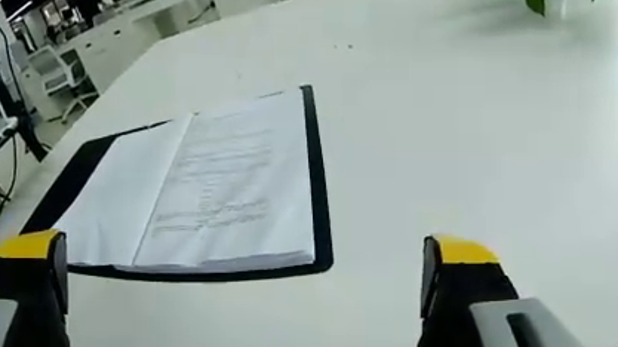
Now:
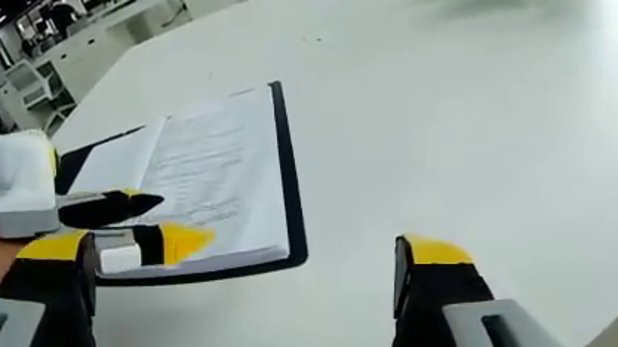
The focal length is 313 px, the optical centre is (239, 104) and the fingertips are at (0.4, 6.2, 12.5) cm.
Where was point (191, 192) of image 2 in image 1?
[217, 190]
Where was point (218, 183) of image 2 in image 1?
[245, 184]
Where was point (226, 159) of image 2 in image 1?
[253, 160]
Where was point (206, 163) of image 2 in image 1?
[233, 163]
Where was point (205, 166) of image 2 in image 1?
[231, 166]
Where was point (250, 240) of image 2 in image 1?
[276, 243]
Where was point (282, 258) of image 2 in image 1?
[307, 263]
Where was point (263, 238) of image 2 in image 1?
[289, 242]
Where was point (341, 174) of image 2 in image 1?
[370, 183]
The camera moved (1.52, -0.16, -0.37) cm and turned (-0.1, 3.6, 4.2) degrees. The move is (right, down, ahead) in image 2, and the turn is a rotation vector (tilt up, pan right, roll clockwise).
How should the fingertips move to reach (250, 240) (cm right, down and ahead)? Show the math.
In image 1: (276, 243)
Lens distortion: too large to triangulate
Depth by eye ≈ 25.5 cm
Right of the camera ≈ 1.0 cm
Down from the camera ≈ 11.8 cm
Offset = (right, down, depth) - fingertips = (1.0, 11.8, 25.5) - (0.4, 6.2, 12.5) = (0.6, 5.6, 13.0) cm
Between the fingers? no
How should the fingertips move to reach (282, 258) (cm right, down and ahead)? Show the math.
In image 1: (307, 263)
Lens distortion: too large to triangulate
Depth by eye ≈ 24.2 cm
Right of the camera ≈ 3.7 cm
Down from the camera ≈ 13.1 cm
Offset = (right, down, depth) - fingertips = (3.7, 13.1, 24.2) - (0.4, 6.2, 12.5) = (3.3, 6.9, 11.7) cm
Between the fingers? no
